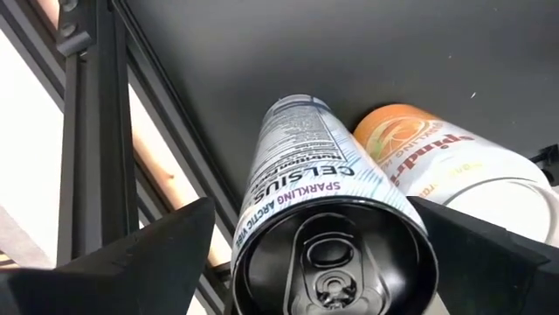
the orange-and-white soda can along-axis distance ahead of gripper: 2 cm
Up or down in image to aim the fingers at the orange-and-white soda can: up
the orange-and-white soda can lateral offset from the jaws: right 6 cm
